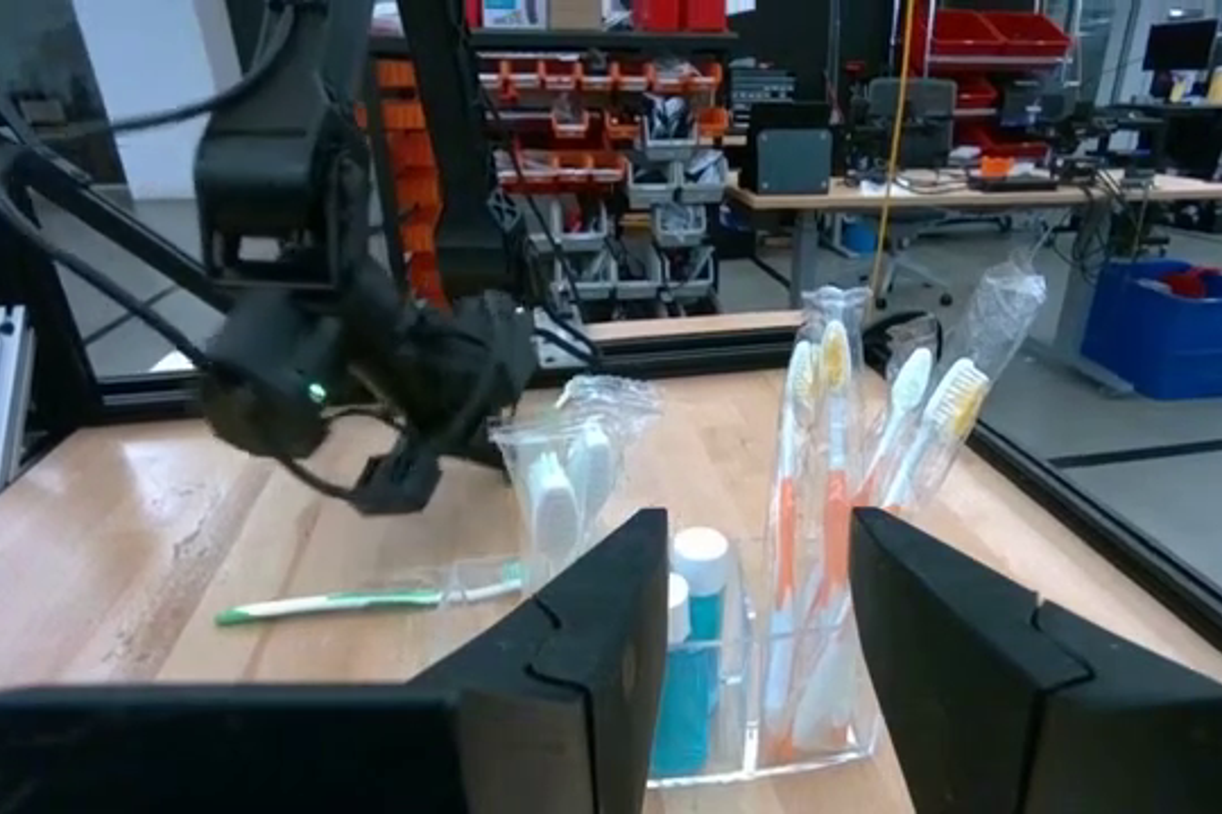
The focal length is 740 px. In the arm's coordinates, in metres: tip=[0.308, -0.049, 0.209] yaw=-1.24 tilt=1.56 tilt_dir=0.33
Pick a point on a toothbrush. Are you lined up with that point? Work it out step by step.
Toothbrush: at (797, 408)
Where the gripper would land if it went straight down: below the picture
Error right in the picture: about 0.039 m
Error up in the picture: about 0.224 m
Picture right, in the arm's axes = (cos(yaw), sin(yaw)) = (cos(-1.24), sin(-1.24)) = (0.325, -0.946)
Picture up, in the arm's axes = (-sin(yaw), cos(yaw)) = (0.946, 0.325)
Move = error right * picture right + error up * picture up = 0.039 * (0.325, -0.946) + 0.224 * (0.946, 0.325) = (0.225, 0.036) m
Goal = tip + move = (0.308, -0.049) + (0.225, 0.036) = (0.533, -0.013) m
Length of the move = sqrt(0.225^2 + 0.036^2) = 0.228 m
Lined up (within 0.02 m)? 0.228 >= 0.02, so no
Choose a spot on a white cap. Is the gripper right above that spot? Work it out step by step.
White cap: at (700, 546)
Where the gripper would land if it went straight down: below the picture
Error right in the picture: about -0.007 m
Error up in the picture: about 0.170 m
Picture right, in the arm's axes = (cos(yaw), sin(yaw)) = (cos(-1.24), sin(-1.24)) = (0.325, -0.946)
Picture up, in the arm's axes = (-sin(yaw), cos(yaw)) = (0.946, 0.325)
Move = error right * picture right + error up * picture up = -0.007 * (0.325, -0.946) + 0.170 * (0.946, 0.325) = (0.159, 0.062) m
Goal = tip + move = (0.308, -0.049) + (0.159, 0.062) = (0.467, 0.013) m
Length of the move = sqrt(0.159^2 + 0.062^2) = 0.171 m
Lined up (within 0.02 m)? 0.171 >= 0.02, so no
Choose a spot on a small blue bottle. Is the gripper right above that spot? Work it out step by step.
Small blue bottle: at (680, 733)
Where the gripper would land if it went straight down: below the picture
Error right in the picture: about -0.017 m
Error up in the picture: about 0.137 m
Picture right, in the arm's axes = (cos(yaw), sin(yaw)) = (cos(-1.24), sin(-1.24)) = (0.325, -0.946)
Picture up, in the arm's axes = (-sin(yaw), cos(yaw)) = (0.946, 0.325)
Move = error right * picture right + error up * picture up = -0.017 * (0.325, -0.946) + 0.137 * (0.946, 0.325) = (0.124, 0.061) m
Goal = tip + move = (0.308, -0.049) + (0.124, 0.061) = (0.432, 0.012) m
Length of the move = sqrt(0.124^2 + 0.061^2) = 0.138 m
Lined up (within 0.02 m)? 0.138 >= 0.02, so no
